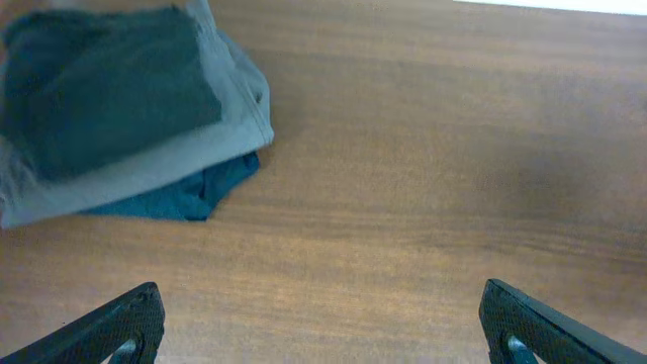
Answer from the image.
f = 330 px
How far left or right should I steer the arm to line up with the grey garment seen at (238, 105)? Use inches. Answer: 3.7 inches left
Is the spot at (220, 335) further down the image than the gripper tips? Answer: yes
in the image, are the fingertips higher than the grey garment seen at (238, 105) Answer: no
